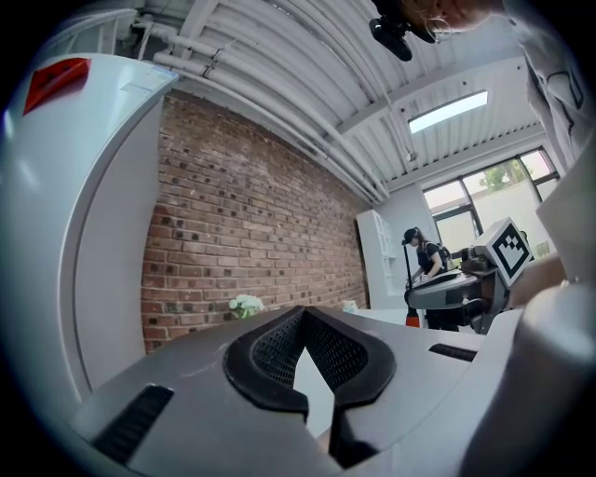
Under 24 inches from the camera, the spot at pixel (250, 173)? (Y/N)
N

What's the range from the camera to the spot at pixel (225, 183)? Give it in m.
Approximately 0.81 metres

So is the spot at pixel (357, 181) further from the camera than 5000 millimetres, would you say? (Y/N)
N

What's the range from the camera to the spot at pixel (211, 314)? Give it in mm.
Approximately 584 millimetres

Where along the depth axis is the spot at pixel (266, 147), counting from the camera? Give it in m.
Approximately 1.16 metres

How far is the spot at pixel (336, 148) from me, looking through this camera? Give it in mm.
Approximately 1617 millimetres

